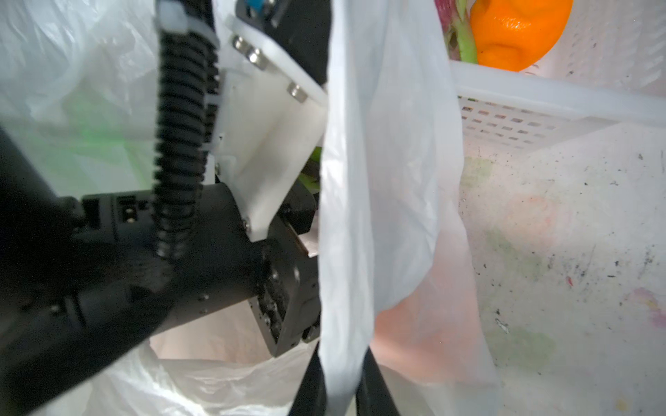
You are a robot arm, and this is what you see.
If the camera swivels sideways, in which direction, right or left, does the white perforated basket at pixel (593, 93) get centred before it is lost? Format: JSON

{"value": "right"}

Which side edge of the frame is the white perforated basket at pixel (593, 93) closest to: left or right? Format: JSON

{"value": "right"}

